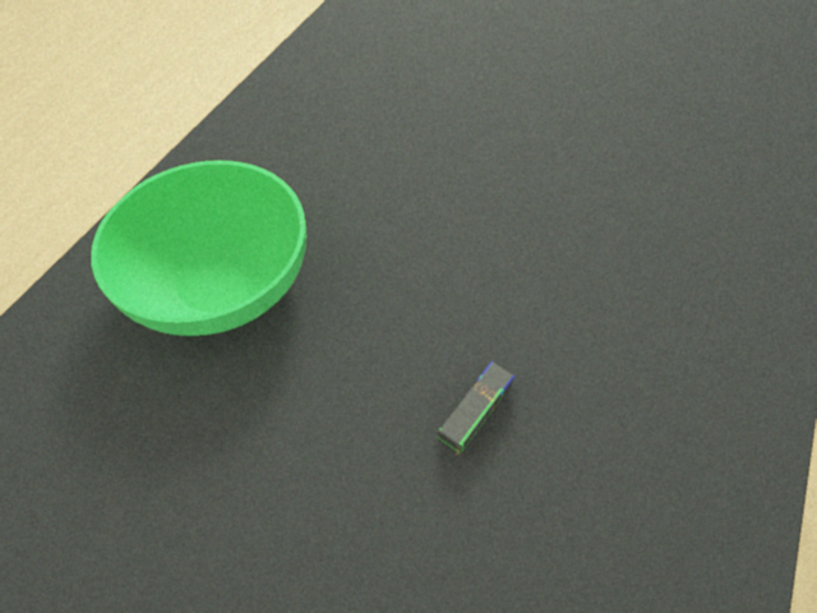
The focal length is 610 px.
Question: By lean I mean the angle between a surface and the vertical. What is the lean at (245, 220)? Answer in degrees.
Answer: 54

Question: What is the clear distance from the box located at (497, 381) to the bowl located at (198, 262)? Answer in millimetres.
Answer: 145

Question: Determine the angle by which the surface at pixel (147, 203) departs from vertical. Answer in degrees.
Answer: 14

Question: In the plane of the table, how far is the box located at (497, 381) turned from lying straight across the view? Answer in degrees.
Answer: 53

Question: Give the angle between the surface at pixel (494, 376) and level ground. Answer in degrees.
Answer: 0

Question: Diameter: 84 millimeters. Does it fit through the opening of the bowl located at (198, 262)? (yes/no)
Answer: yes

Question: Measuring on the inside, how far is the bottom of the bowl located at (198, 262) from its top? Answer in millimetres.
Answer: 52

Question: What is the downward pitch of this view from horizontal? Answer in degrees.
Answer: 56

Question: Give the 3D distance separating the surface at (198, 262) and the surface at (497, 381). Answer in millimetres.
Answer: 258

